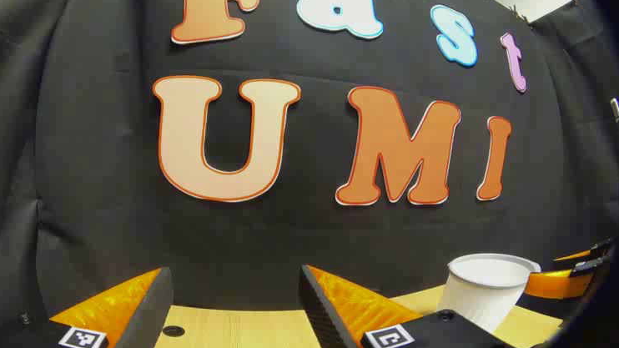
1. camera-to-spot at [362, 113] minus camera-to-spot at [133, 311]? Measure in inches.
23.9 inches
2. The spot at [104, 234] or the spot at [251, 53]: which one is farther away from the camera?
The spot at [251, 53]
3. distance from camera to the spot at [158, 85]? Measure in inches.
22.7 inches
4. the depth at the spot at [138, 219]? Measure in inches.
23.0 inches
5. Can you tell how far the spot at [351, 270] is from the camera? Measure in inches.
30.0 inches
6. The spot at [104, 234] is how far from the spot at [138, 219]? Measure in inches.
4.1 inches
